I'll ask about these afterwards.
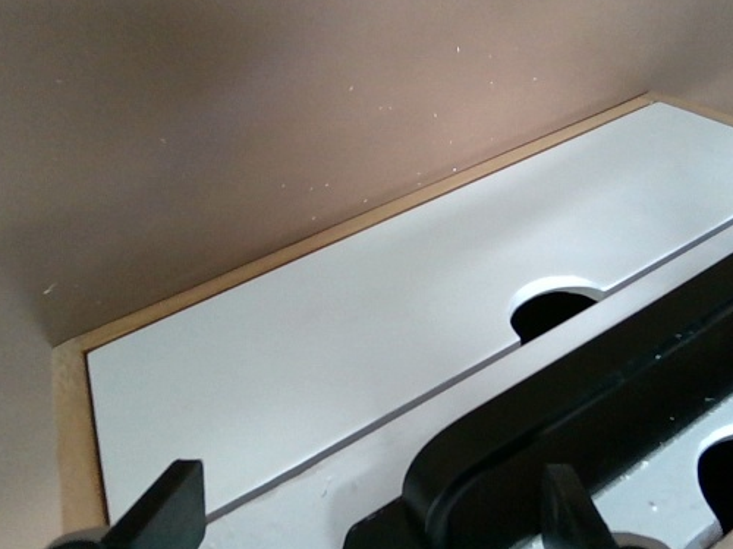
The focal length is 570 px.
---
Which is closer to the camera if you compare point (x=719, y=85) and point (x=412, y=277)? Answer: point (x=412, y=277)
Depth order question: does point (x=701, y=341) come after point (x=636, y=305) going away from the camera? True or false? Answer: false
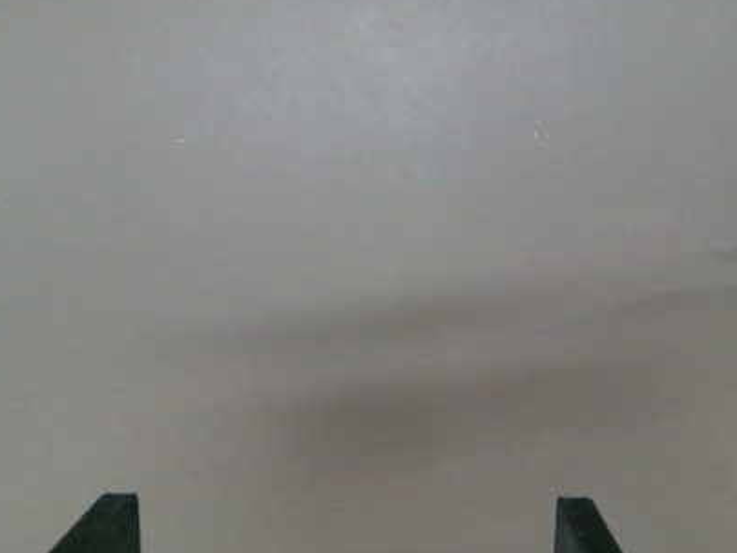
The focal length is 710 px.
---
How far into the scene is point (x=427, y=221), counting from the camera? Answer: 553mm
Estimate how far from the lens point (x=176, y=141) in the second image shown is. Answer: 553mm
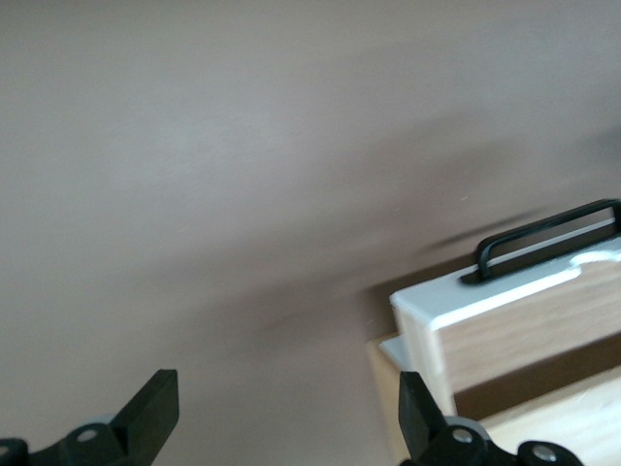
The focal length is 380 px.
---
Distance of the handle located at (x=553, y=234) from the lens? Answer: 368mm
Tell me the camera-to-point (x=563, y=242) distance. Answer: 364mm
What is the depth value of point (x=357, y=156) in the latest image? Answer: 457mm
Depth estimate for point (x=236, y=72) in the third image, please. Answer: 413mm
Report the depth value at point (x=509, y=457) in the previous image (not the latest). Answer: 585mm
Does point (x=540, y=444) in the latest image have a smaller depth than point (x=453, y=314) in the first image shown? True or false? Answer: true
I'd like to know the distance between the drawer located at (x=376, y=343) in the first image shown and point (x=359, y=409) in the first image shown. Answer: 31mm
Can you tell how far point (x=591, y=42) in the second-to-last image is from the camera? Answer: 519mm
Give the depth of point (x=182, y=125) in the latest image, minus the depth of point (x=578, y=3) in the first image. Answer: 132mm
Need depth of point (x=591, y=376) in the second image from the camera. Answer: 568mm
